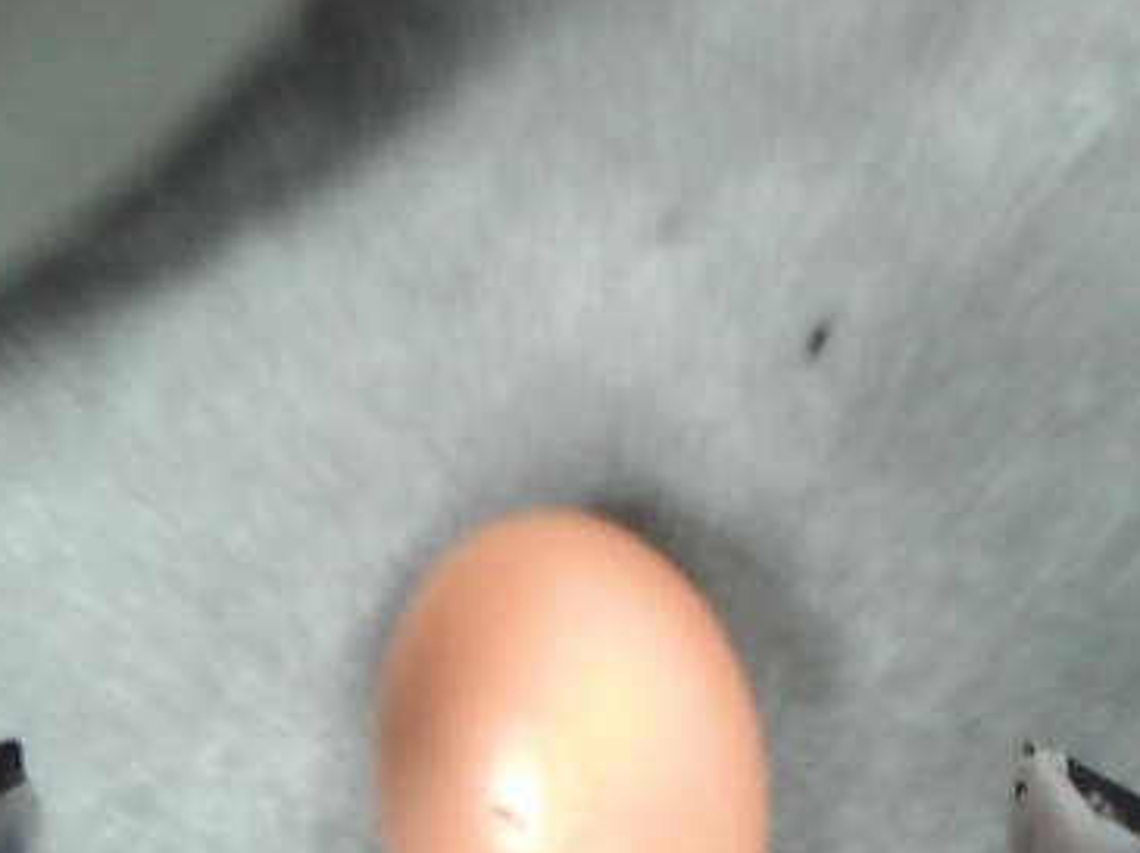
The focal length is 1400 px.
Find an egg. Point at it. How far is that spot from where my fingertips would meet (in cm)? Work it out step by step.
Where the fingertips would meet: at (529, 779), depth: about 13.4 cm
Egg: at (573, 776), depth: about 14.9 cm
Forward = object depth - fingertip depth = 14.9 - 13.4 = 1.5 cm
Right of the fingertips: about 0.5 cm
Down from the fingertips: about 0.3 cm
Straight-line distance = sqrt(forward^2 + right^2 + down^2) = sqrt(1.5^2 + 0.5^2 + 0.3^2) = 1.6 cm
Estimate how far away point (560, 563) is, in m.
0.156
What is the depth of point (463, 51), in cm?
19.2
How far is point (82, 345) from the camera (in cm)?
19.0
